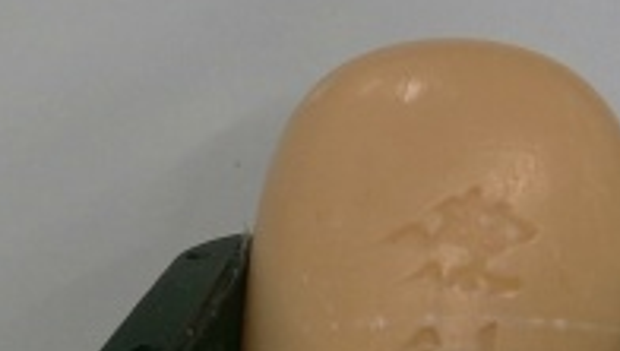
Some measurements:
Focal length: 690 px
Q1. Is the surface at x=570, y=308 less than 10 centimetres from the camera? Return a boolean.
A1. True

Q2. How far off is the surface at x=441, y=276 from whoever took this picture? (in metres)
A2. About 0.076 metres

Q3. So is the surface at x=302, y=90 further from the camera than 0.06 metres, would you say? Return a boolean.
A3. True

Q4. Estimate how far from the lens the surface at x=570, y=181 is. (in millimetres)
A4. About 82 millimetres

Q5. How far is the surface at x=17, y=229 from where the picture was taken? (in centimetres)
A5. About 14.6 centimetres

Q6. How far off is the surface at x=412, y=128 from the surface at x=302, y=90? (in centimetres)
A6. About 7.3 centimetres

